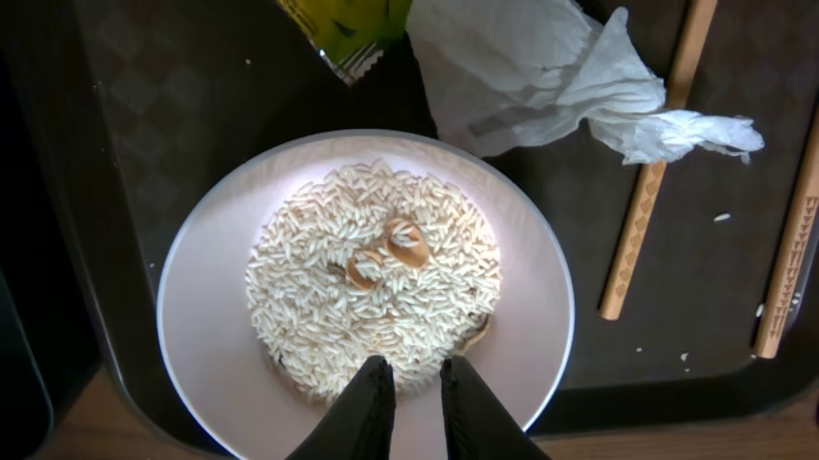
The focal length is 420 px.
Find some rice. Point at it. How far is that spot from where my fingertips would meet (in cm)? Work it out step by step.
Where the fingertips would meet: pixel (407, 377), depth ~ 9.5 cm
Rice: pixel (328, 323), depth ~ 14.8 cm
Forward = object depth - fingertip depth = 14.8 - 9.5 = 5.3 cm
Right of the fingertips ~ -2.9 cm
Down from the fingertips ~ -0.1 cm
Total distance = sqrt(forward**2 + right**2 + down**2) = sqrt(5.3**2 + (-2.9)**2 + (-0.1)**2) = 6.0 cm
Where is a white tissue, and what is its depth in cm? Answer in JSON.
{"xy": [530, 69], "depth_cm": 12.5}
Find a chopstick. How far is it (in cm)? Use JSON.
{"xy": [653, 171], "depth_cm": 15.2}
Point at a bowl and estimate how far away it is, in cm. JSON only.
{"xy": [260, 421], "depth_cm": 14.2}
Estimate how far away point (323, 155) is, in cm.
13.5
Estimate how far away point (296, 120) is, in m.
0.145
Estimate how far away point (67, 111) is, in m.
0.136
